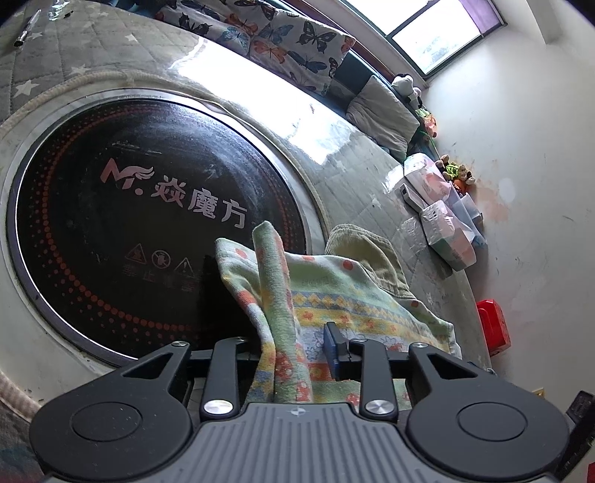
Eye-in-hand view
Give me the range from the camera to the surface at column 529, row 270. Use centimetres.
The surface at column 529, row 270 sits about 130.1 centimetres away.

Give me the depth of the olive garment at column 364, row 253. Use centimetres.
Somewhere near 25.3 centimetres.

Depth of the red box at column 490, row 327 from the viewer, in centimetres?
118.2 centimetres from the camera.

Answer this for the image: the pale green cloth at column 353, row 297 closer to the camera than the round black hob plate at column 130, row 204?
No.

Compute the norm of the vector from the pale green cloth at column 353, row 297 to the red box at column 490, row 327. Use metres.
Straight line: 1.427 metres.

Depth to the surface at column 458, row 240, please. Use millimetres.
Approximately 436 millimetres.

